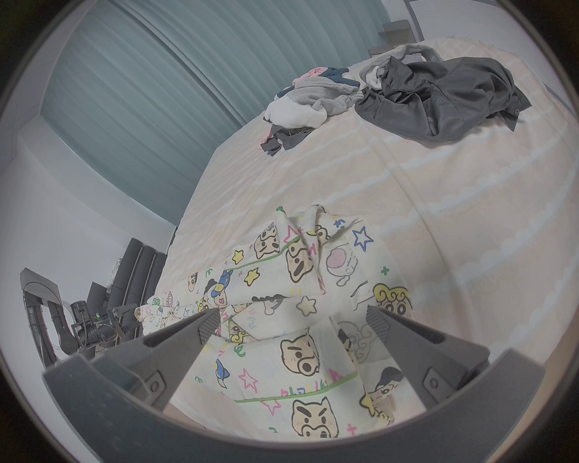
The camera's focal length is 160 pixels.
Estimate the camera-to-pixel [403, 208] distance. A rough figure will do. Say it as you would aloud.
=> Fifteen centimetres
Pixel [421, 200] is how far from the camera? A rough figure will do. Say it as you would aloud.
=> Fourteen centimetres
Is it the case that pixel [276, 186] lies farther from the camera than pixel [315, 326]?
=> Yes
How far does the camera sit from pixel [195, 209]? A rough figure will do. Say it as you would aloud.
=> Fifty-six centimetres
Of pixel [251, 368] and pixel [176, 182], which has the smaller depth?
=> Pixel [251, 368]
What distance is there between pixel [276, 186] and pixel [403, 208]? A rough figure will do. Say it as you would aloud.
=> Twenty-three centimetres
